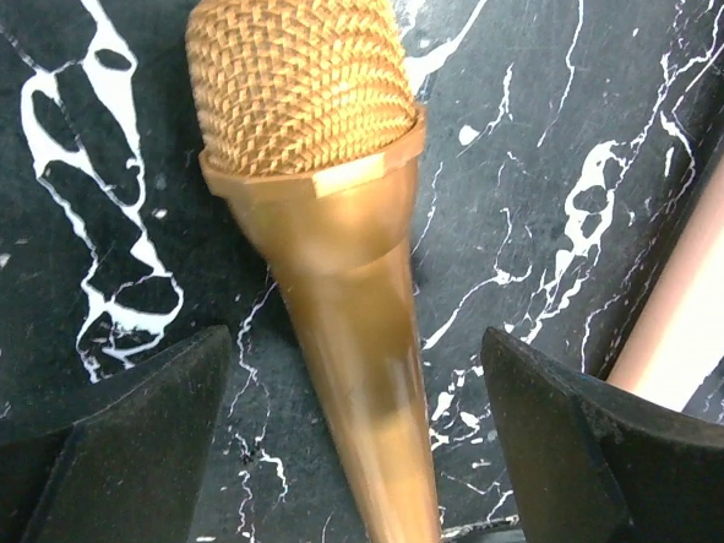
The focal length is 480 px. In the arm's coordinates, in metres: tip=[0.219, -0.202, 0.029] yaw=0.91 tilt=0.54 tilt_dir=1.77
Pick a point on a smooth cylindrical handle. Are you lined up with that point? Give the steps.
Smooth cylindrical handle: at (708, 288)
Where the gripper would land: (354, 339)
Error right in the picture ≈ 0.137 m
Error up in the picture ≈ 0.001 m
Picture right, in the arm's axes = (cos(yaw), sin(yaw)) = (cos(0.91), sin(0.91)) = (0.614, 0.790)
Picture up, in the arm's axes = (-sin(yaw), cos(yaw)) = (-0.790, 0.614)
Move = error right × picture right + error up × picture up = 0.137 × (0.614, 0.790) + 0.001 × (-0.790, 0.614) = (0.083, 0.109) m
Target = tip + move = (0.219, -0.202) + (0.083, 0.109) = (0.302, -0.093) m
Length of the move = √(0.083² + 0.109²) = 0.137 m
Lined up (within 0.02 m)? 0.137 ≥ 0.02, so no
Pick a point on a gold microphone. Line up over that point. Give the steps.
Gold microphone: at (311, 118)
Where the gripper would land: (354, 339)
Error right in the picture ≈ -0.021 m
Error up in the picture ≈ 0.071 m
Picture right, in the arm's axes = (cos(yaw), sin(yaw)) = (cos(0.91), sin(0.91)) = (0.614, 0.790)
Picture up, in the arm's axes = (-sin(yaw), cos(yaw)) = (-0.790, 0.614)
Move = error right × picture right + error up × picture up = -0.021 × (0.614, 0.790) + 0.071 × (-0.790, 0.614) = (-0.069, 0.027) m
Target = tip + move = (0.219, -0.202) + (-0.069, 0.027) = (0.150, -0.175) m
Length of the move = √((-0.069)² + 0.027²) = 0.074 m
Lined up before the move (within 0.02 m)? 0.074 ≥ 0.02, so no
